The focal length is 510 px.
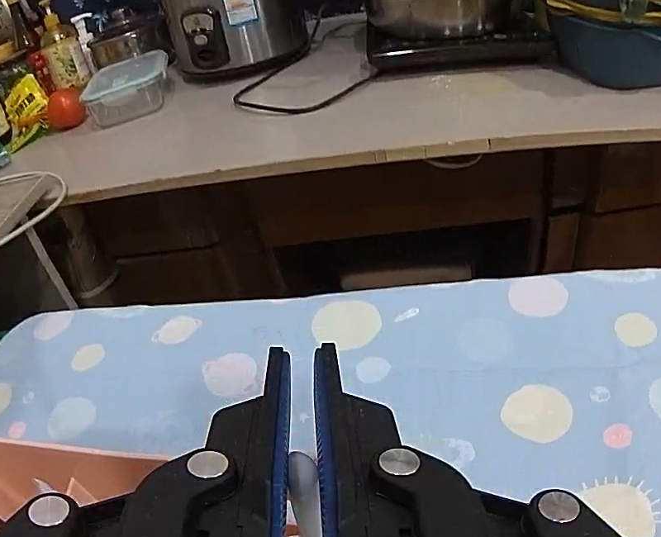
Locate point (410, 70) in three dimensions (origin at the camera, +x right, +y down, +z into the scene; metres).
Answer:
(0.118, -0.285, 0.699)

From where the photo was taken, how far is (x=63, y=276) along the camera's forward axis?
0.736 meters

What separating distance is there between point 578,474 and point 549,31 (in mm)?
625

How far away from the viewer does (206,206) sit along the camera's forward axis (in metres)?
0.739

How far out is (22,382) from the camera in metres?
0.402

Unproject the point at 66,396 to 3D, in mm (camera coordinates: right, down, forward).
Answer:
(-221, 111, 384)

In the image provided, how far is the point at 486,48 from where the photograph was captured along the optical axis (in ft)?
2.148

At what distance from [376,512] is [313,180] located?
620 millimetres

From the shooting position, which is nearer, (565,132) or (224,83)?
(565,132)

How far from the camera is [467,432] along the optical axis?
0.990 ft

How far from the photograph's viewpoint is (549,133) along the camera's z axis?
1.689ft

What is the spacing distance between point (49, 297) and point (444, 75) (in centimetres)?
67.1

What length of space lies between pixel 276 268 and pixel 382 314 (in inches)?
18.00

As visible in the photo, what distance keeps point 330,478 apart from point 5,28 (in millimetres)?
1271

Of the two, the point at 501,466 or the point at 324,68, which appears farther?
the point at 324,68

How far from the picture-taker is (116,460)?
16.8 cm

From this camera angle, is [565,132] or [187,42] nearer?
[565,132]

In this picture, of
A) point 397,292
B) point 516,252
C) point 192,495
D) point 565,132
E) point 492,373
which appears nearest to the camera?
point 192,495

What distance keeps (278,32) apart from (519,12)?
391mm

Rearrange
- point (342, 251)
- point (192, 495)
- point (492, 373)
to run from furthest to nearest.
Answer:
point (342, 251) → point (492, 373) → point (192, 495)

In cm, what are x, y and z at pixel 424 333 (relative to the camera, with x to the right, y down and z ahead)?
(6.9, 4.8, 37.2)

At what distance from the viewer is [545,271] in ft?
2.646

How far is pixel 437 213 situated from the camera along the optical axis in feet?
2.336
